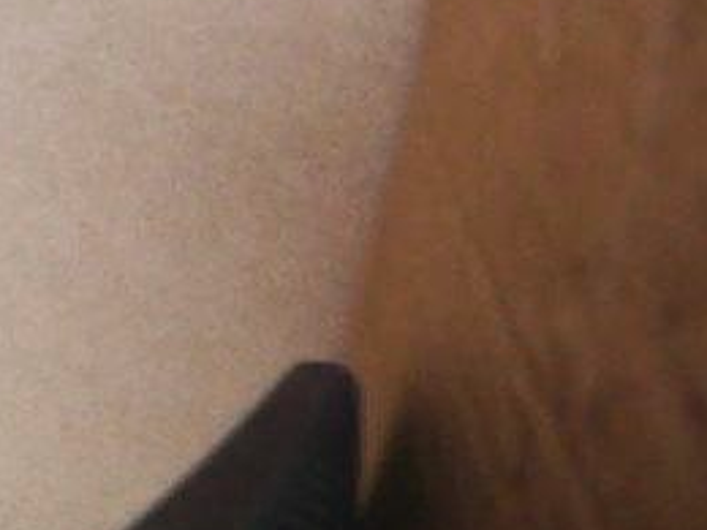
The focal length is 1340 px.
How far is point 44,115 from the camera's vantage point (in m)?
0.164

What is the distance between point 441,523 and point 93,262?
0.236 feet

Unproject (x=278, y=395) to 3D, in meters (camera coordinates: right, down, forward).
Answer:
(-0.006, 0.010, 0.113)

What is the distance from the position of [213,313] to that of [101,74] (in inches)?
1.25

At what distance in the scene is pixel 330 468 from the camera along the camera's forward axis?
0.110 metres

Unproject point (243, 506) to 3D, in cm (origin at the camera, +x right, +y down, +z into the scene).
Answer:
(-0.7, 1.6, 9.6)

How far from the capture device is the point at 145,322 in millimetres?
170

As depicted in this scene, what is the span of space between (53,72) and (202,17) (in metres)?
0.019

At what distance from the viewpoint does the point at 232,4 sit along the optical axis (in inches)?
6.10

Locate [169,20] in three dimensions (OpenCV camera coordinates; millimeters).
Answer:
(-21, -28, 157)

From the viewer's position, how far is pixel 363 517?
136 millimetres

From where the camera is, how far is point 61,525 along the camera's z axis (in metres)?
0.182

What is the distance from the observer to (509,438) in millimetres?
99

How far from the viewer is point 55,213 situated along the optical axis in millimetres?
168

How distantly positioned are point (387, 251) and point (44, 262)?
4.6 cm

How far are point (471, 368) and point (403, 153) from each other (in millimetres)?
43

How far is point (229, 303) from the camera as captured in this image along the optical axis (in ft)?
0.550
